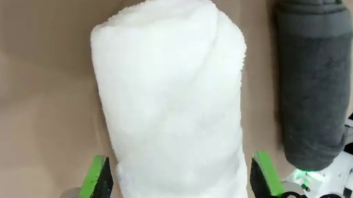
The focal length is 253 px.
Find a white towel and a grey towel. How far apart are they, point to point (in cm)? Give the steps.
White towel: at (171, 120), depth ≈ 11.7 cm
Grey towel: at (313, 78), depth ≈ 21.4 cm
Gap in the image plane ≈ 13.3 cm
Depth gap = 21.4 - 11.7 = 9.7 cm
Distance = sqrt(gap in the image plane^2 + depth gap^2) = sqrt(13.3^2 + 9.7^2) = 16.5 cm
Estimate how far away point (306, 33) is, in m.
0.20
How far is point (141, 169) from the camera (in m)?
0.13
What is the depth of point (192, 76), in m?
0.11
